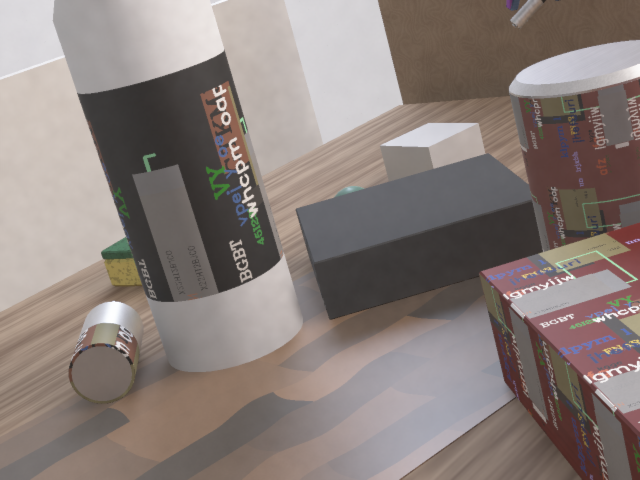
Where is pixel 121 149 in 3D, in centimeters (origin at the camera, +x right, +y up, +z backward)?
(-9.5, 4.3, -50.8)

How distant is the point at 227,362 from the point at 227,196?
8.5 cm

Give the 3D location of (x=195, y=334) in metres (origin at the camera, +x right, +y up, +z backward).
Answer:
(-0.063, -0.048, -0.535)

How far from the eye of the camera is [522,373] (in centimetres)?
40.6

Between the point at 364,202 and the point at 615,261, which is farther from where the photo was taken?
the point at 364,202

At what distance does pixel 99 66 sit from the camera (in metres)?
0.494

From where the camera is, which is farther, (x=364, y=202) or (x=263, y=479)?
(x=364, y=202)

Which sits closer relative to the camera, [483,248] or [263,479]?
[263,479]

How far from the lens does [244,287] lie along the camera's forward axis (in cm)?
53.0

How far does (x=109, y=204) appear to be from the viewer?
954 millimetres

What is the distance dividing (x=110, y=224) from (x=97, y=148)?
43.9 cm

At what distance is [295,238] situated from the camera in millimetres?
718

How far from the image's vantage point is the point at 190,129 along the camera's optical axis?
0.504 meters

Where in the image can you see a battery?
[107, 353]

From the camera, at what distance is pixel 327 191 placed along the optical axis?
0.809 meters

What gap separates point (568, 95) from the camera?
44.2 cm

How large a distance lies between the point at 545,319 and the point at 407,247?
0.618ft

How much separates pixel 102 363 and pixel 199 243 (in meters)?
0.079
